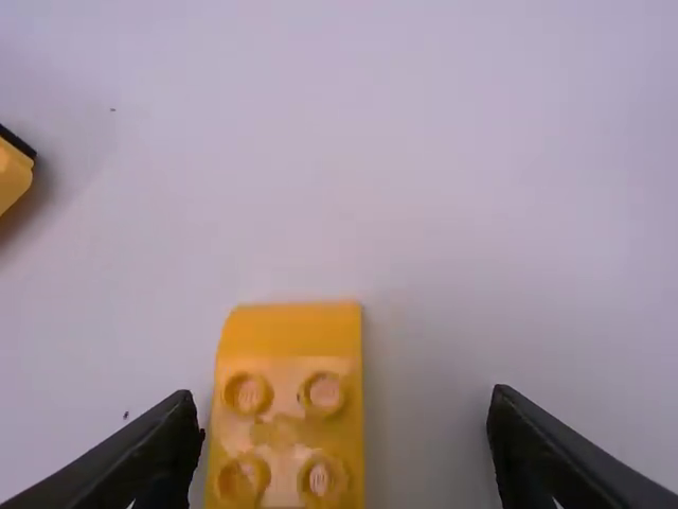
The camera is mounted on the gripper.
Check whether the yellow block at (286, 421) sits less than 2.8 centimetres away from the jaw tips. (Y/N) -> Y
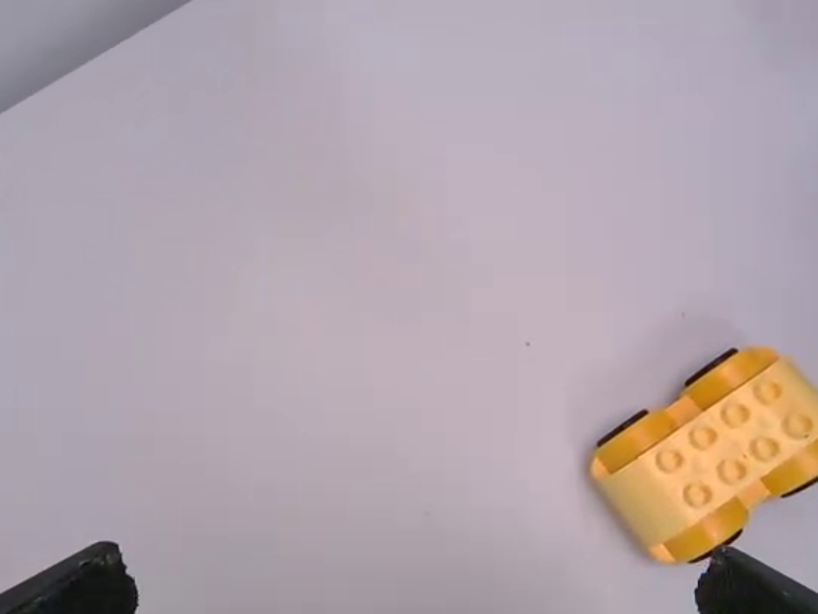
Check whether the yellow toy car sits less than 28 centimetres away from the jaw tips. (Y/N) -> Y
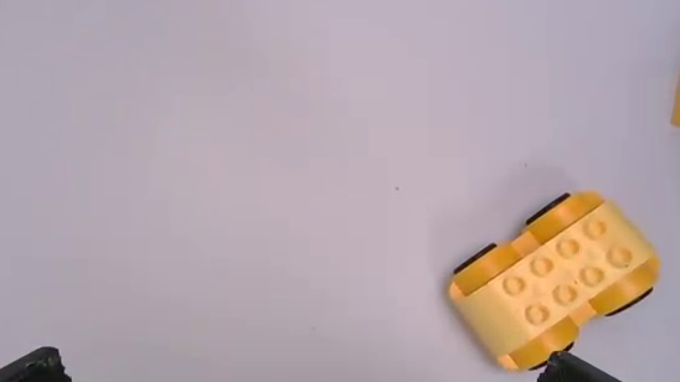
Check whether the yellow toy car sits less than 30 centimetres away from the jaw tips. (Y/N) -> Y
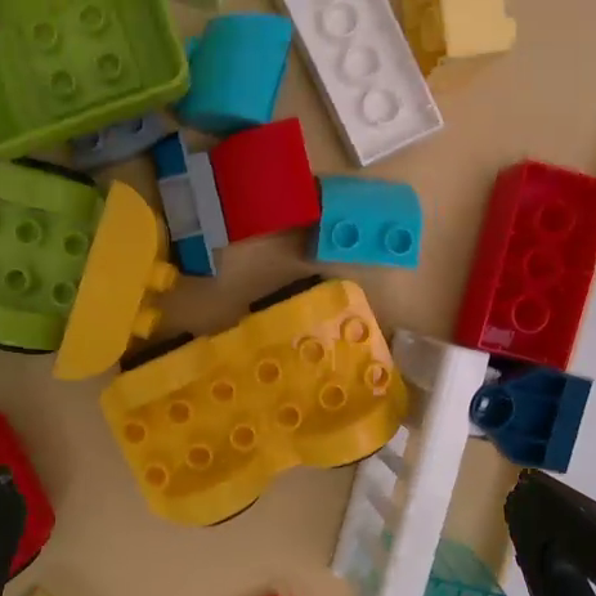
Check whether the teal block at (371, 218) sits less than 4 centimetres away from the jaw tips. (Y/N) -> N
